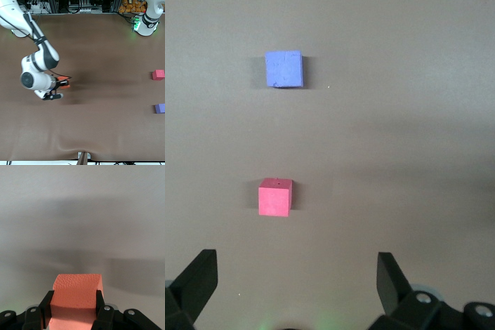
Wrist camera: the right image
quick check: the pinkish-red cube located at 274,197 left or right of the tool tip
left

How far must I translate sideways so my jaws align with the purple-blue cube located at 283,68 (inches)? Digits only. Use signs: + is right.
-1.7

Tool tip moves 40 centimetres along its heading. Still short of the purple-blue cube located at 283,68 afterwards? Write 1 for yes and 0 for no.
0

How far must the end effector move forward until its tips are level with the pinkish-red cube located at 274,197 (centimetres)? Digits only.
37.0

